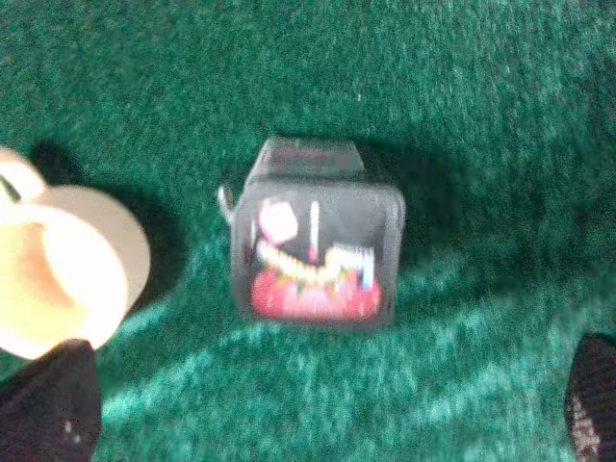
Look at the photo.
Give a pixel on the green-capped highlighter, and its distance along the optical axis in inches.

This image doesn't seem to have a green-capped highlighter in it.

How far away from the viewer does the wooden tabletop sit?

This photo doesn't show any wooden tabletop.

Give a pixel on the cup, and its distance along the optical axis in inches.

column 58, row 270, 9.3 inches

